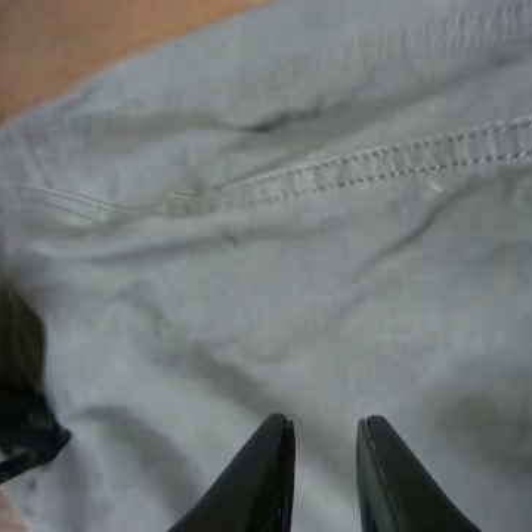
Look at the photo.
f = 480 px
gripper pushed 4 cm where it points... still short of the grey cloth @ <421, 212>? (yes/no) Yes
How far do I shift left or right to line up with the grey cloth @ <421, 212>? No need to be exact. Right 3 cm
